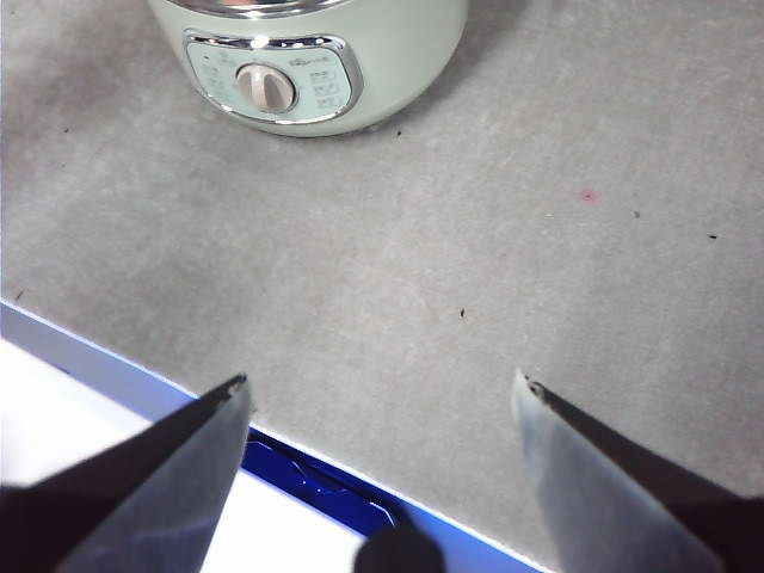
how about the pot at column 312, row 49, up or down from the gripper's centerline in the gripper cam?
up
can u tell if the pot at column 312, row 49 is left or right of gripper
left
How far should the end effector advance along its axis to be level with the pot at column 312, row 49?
256 millimeters
